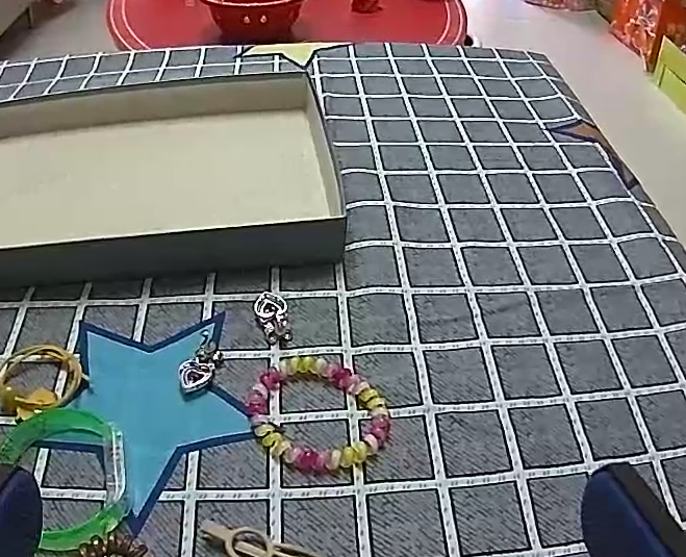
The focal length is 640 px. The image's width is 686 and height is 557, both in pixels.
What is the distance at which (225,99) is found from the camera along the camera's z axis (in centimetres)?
52.4

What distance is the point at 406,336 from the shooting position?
1.165 ft

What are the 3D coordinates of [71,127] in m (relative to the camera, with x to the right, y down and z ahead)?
(-0.235, -0.132, 0.511)

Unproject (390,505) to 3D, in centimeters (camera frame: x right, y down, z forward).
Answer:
(2.2, 10.3, 27.8)

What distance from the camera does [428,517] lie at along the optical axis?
0.274m

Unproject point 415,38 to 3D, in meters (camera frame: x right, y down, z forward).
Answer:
(0.121, -0.390, 0.987)

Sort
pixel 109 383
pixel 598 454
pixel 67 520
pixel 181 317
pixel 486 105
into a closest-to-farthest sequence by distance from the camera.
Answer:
pixel 67 520, pixel 598 454, pixel 109 383, pixel 181 317, pixel 486 105

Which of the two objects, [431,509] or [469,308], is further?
[469,308]

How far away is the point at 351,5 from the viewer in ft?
3.581

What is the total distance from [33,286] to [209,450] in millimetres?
170

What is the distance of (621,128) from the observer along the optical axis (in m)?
1.707

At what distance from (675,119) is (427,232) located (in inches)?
69.16

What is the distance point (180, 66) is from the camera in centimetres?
61.3

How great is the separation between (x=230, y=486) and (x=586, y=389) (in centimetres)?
19.5

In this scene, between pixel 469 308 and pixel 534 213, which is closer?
pixel 469 308

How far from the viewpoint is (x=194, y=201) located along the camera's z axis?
43.5cm

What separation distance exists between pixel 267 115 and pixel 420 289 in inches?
9.28

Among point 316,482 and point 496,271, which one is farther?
point 496,271

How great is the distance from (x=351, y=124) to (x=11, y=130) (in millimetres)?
298

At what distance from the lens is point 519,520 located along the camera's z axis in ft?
0.898

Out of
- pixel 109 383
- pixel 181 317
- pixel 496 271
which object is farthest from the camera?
pixel 496 271

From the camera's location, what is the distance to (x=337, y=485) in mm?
285

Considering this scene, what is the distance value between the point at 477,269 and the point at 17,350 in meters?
0.284
